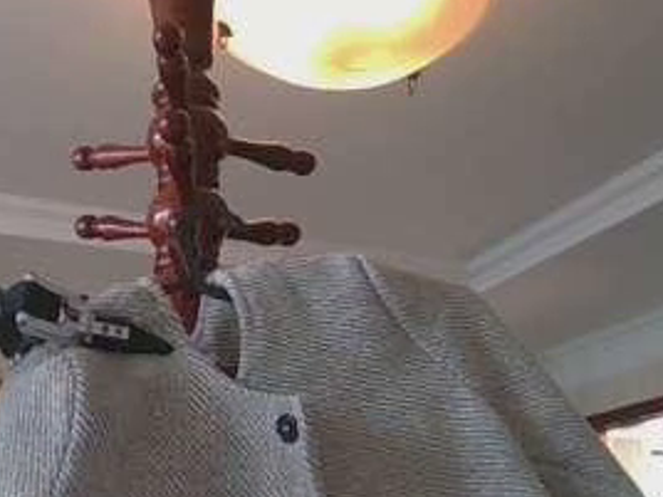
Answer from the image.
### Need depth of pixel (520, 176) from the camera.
148.4 in

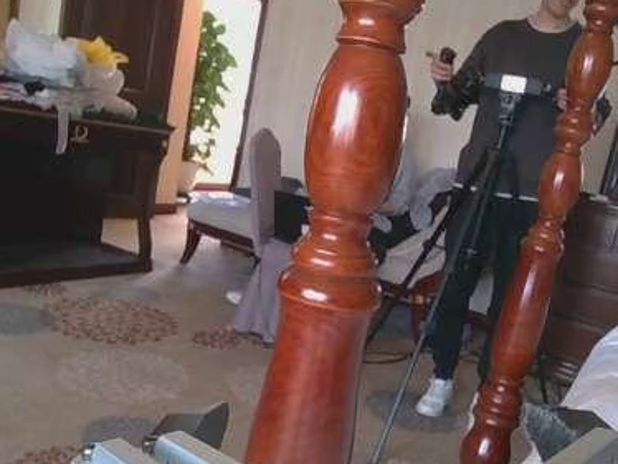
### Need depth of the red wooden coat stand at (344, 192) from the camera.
20.5 in

